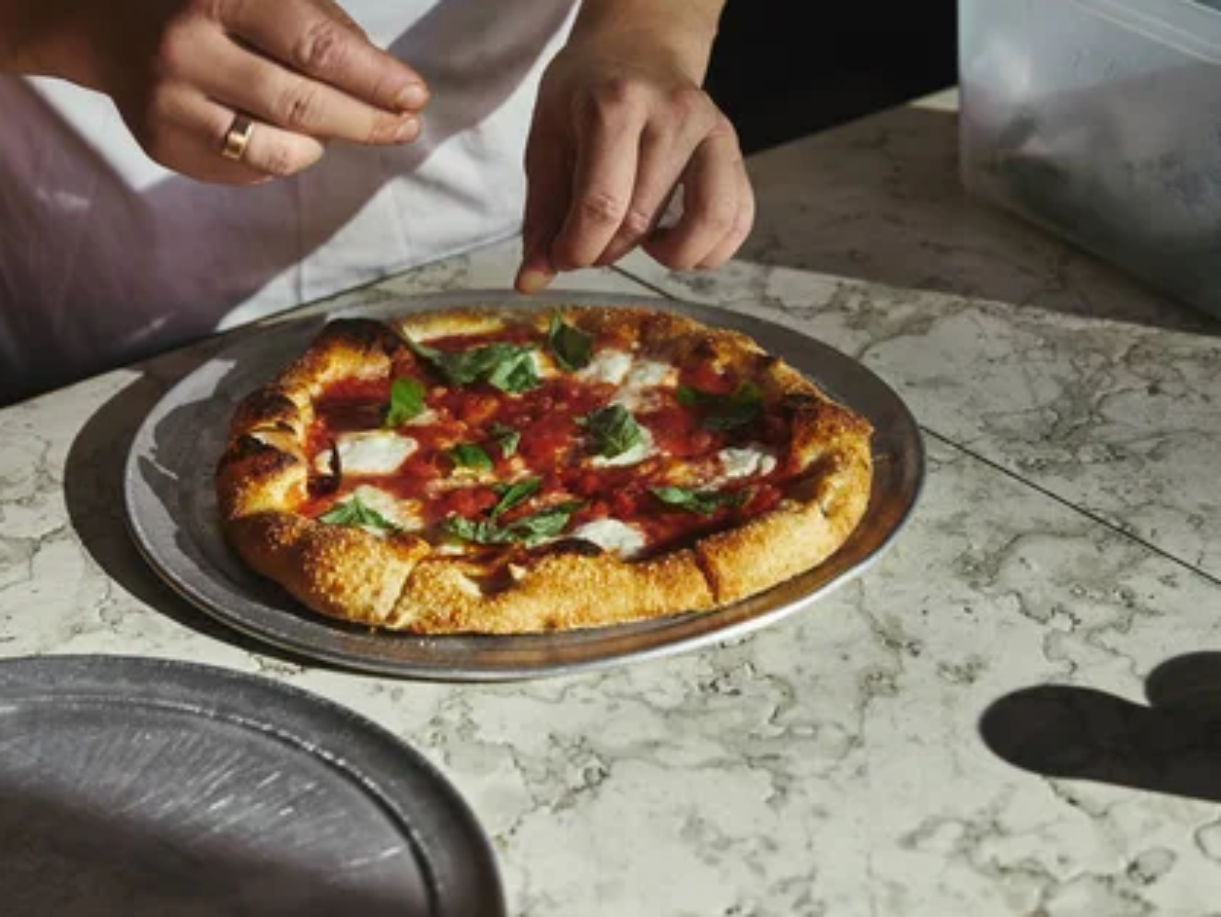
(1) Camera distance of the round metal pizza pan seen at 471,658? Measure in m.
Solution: approximately 1.28 m
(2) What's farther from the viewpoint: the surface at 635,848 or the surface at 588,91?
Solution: the surface at 588,91
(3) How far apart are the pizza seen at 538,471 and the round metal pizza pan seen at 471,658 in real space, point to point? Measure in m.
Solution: approximately 0.14 m
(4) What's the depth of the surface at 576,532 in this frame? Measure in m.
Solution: approximately 1.34 m
